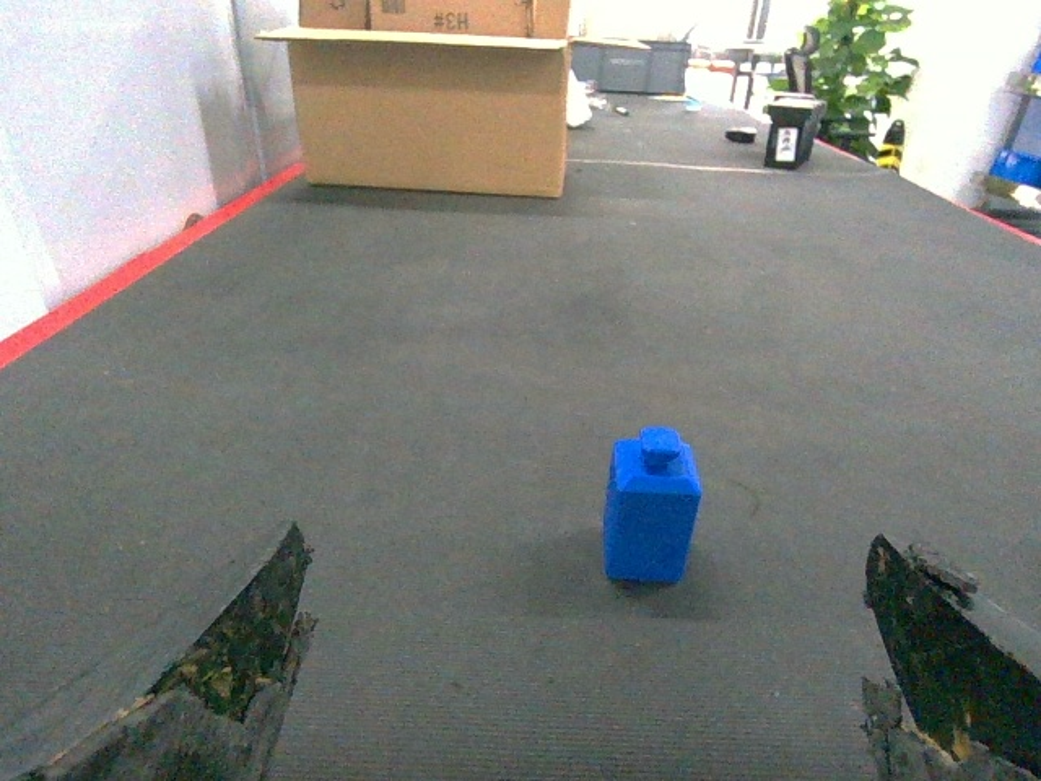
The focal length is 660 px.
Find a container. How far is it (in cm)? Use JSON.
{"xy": [653, 484], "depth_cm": 35.4}
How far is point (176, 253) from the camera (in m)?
0.862
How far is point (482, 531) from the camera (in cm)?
42.1
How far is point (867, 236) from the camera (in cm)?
105.1
